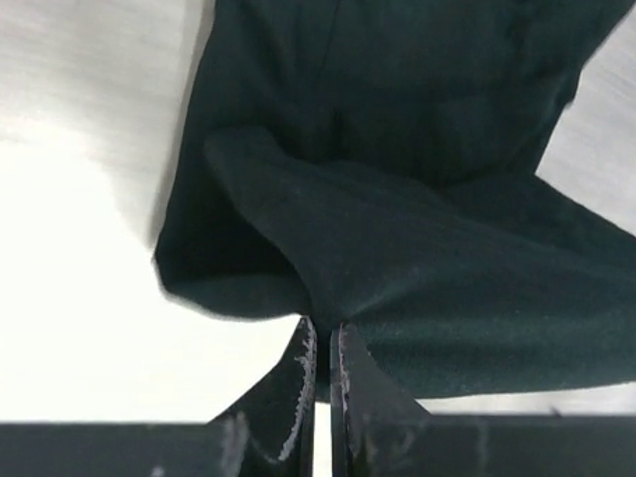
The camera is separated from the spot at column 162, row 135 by 29.2 centimetres.
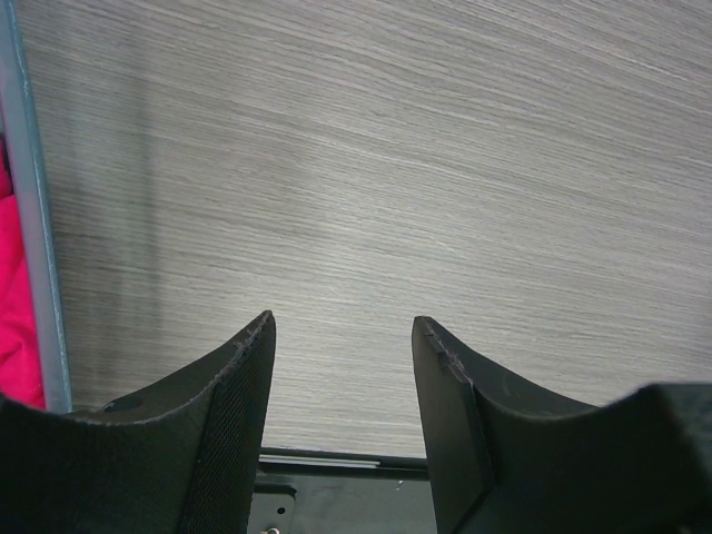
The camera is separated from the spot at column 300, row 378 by 31.2 centimetres.
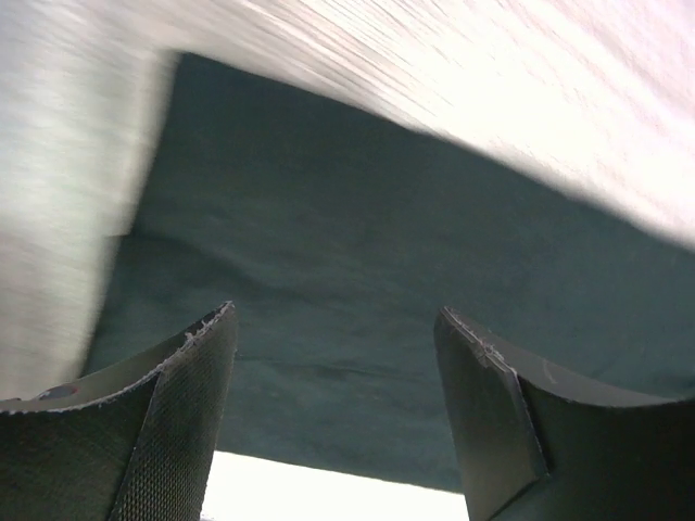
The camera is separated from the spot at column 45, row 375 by 23.5 centimetres.
